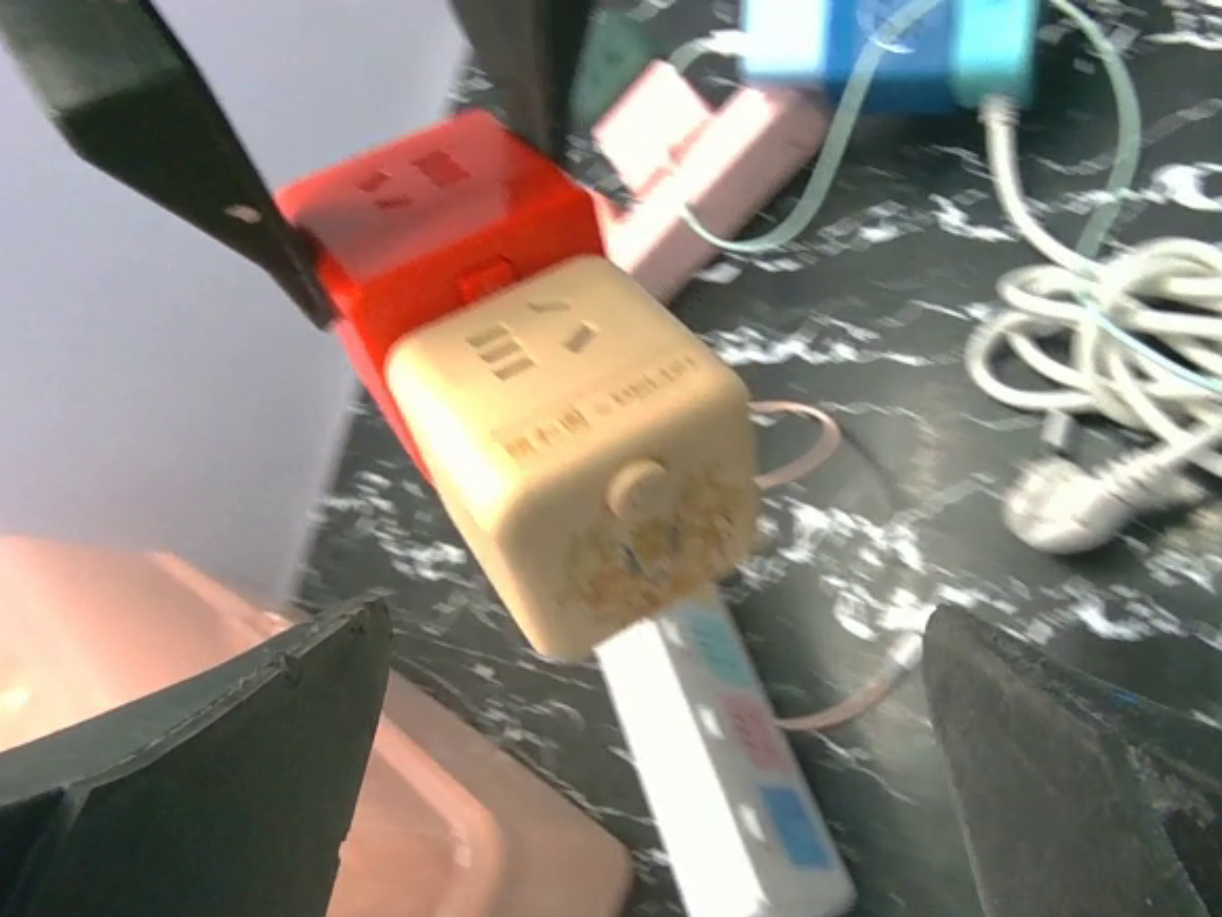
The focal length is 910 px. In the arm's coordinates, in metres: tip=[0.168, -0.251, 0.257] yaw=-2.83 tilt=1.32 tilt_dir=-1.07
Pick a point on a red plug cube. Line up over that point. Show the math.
Red plug cube: pixel (444, 215)
Going straight down, the gripper lands at: (1066, 762)
Gap right in the picture ≈ -0.041 m
Gap up in the picture ≈ 0.090 m
Picture right, in the arm's axes = (cos(yaw), sin(yaw)) = (cos(-2.83), sin(-2.83)) = (-0.952, -0.307)
Picture up, in the arm's axes = (-sin(yaw), cos(yaw)) = (0.307, -0.952)
Move = gap right × picture right + gap up × picture up = -0.041 × (-0.952, -0.307) + 0.090 × (0.307, -0.952) = (0.067, -0.073) m
Goal = tip + move = (0.168, -0.251) + (0.067, -0.073) = (0.235, -0.324) m
Distance to move = √(0.067² + (-0.073)²) = 0.099 m
Already lined up (within 0.02 m)? 0.099 ≥ 0.02, so no
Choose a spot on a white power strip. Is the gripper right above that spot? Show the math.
White power strip: pixel (766, 888)
Going straight down, the gripper lands at: (1066, 762)
Gap right in the picture ≈ -0.090 m
Gap up in the picture ≈ -0.042 m
Picture right, in the arm's axes = (cos(yaw), sin(yaw)) = (cos(-2.83), sin(-2.83)) = (-0.952, -0.307)
Picture up, in the arm's axes = (-sin(yaw), cos(yaw)) = (0.307, -0.952)
Move = gap right × picture right + gap up × picture up = -0.090 × (-0.952, -0.307) + (-0.042) × (0.307, -0.952) = (0.073, 0.068) m
Goal = tip + move = (0.168, -0.251) + (0.073, 0.068) = (0.241, -0.183) m
Distance to move = √(0.073² + 0.068²) = 0.100 m
Lined up (within 0.02 m)? 0.100 ≥ 0.02, so no
